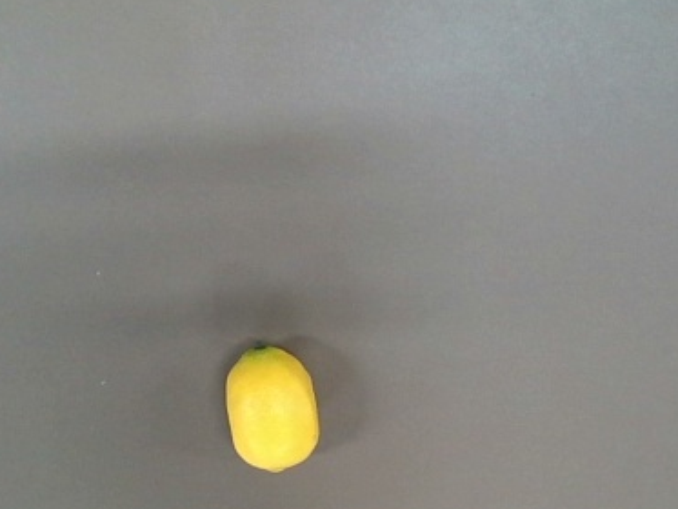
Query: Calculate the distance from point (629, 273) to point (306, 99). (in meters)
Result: 0.251 meters
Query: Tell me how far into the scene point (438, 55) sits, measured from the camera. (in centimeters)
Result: 45.6 centimeters
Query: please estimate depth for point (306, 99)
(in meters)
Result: 0.467 meters
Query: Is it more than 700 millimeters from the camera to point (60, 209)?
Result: no
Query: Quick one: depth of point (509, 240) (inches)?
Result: 18.9 inches
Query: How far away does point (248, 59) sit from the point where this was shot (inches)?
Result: 18.3 inches
